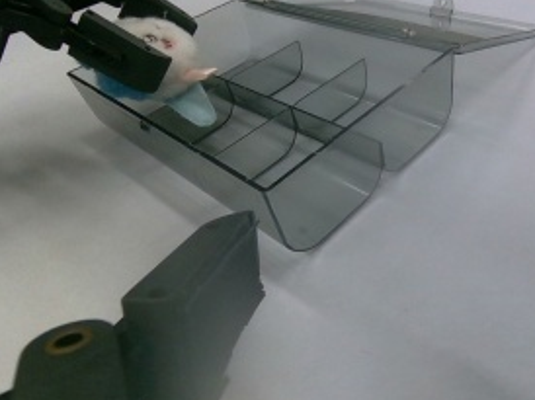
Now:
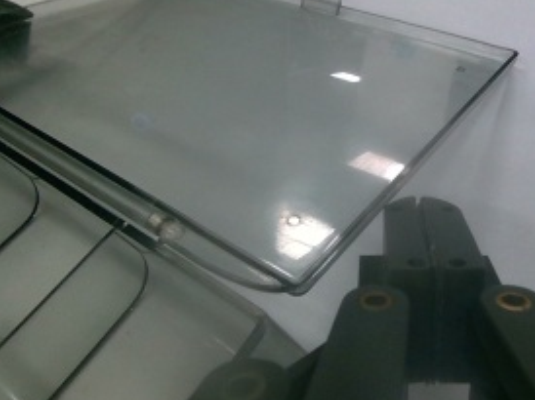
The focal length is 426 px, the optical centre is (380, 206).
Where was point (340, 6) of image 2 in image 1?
[453, 10]
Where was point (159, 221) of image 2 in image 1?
[407, 27]
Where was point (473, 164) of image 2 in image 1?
[524, 65]
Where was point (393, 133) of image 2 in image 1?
[483, 54]
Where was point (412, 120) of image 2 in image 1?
[493, 51]
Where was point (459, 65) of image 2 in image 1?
[518, 33]
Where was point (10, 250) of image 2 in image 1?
[289, 87]
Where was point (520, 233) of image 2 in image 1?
out of view
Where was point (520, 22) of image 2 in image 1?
out of view
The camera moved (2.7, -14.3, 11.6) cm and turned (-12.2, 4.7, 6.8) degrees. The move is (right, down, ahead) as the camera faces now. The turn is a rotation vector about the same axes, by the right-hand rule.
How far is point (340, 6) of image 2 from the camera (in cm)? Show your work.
Same point in image 1: (453, 10)
Lens distortion: small
Corrected for the turn = (453, 10) rotated by (12.2, -4.7, -6.8) degrees = (392, -118)
Parallax in y = -118 - 6 = -124 px
Pixels from centre = -118 - 206 = -324 px
Depth = (focal length · move down - pixels from centre · move ahead) / parallax = (426 · (-14.3) - (-324) · 11.6) / (-124) = (-6091.8 - (-3758.4)) / (-124) = -2333.4 / (-124) = 18.8 cm
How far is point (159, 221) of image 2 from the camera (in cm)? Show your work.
Same point in image 1: (407, 27)
Lens distortion: small
Corrected for the turn = (407, 27) rotated by (12.2, -4.7, -6.8) degrees = (343, -92)
Parallax in y = -92 - 221 = -313 px
Pixels from centre = -92 - 206 = -298 px
Depth = (focal length · move down - pixels from centre · move ahead) / parallax = (426 · (-14.3) - (-298) · 11.6) / (-313) = (-6091.8 - (-3456.8)) / (-313) = -2635 / (-313) = 8.4 cm
